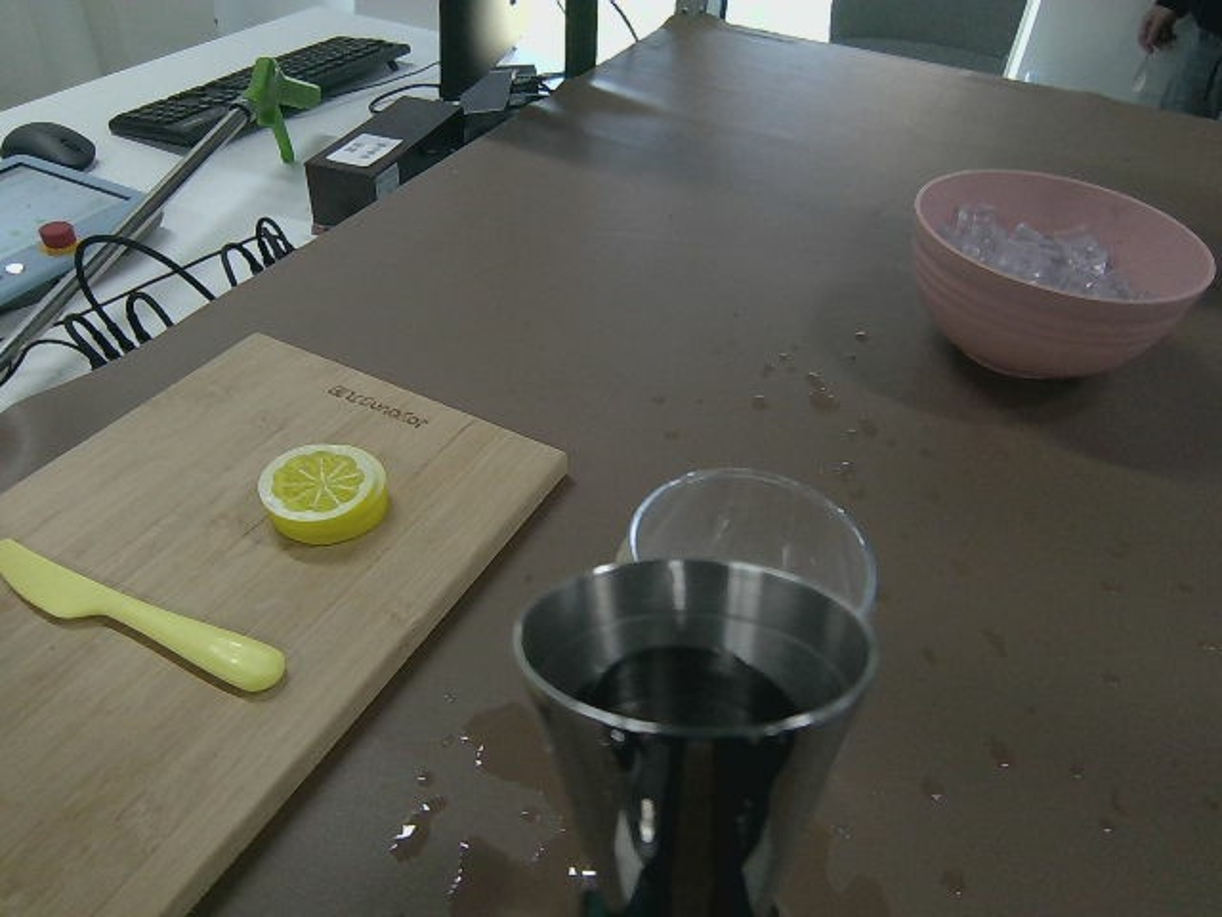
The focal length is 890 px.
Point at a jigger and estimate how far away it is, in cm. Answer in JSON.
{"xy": [697, 686], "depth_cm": 17.4}
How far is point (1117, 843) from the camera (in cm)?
37.6
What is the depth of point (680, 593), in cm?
18.1
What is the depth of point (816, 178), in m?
0.888
